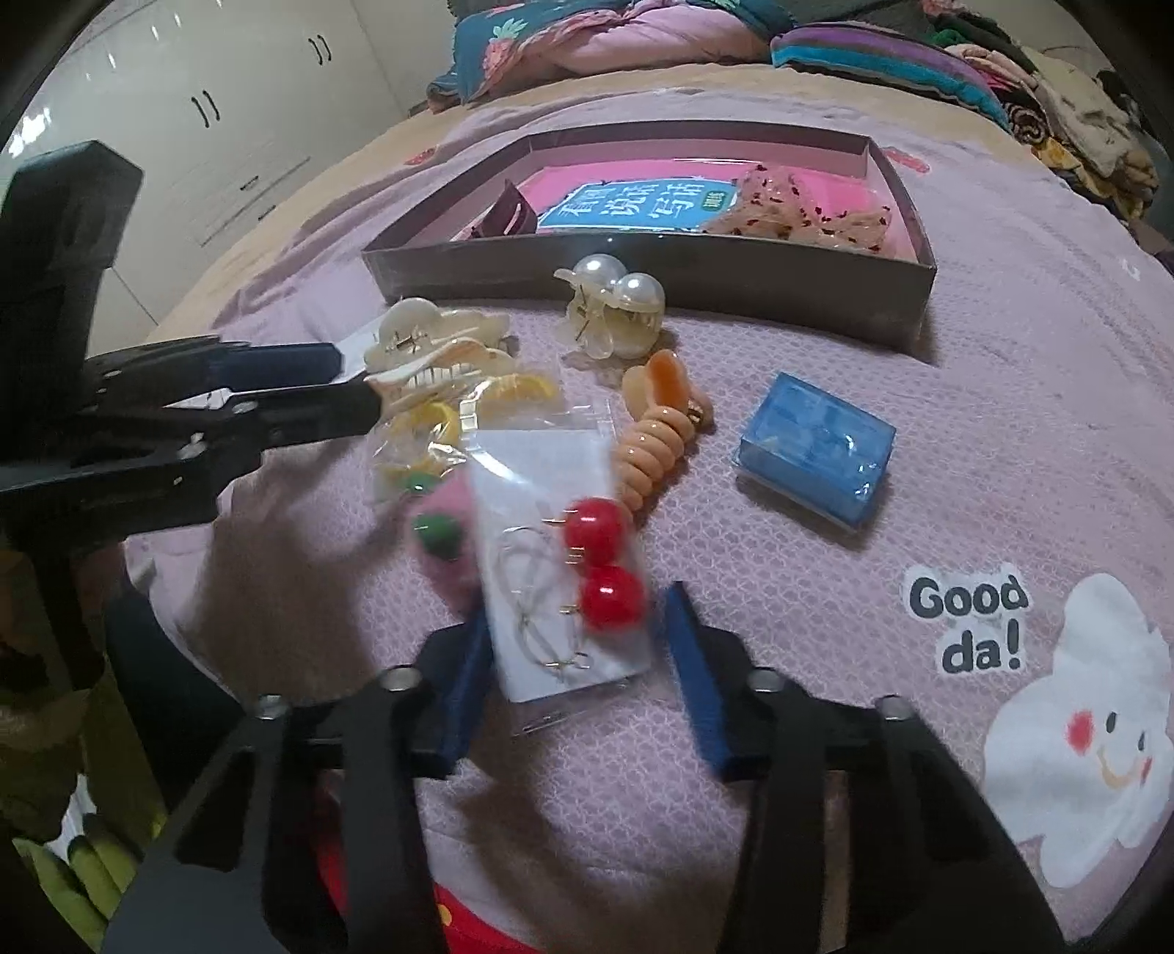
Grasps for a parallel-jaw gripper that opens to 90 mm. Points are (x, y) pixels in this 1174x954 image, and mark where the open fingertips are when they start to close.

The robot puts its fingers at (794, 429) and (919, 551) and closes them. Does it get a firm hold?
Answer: No

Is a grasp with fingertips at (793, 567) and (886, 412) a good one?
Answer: Yes

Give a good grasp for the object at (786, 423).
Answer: [[749, 542], [856, 397]]

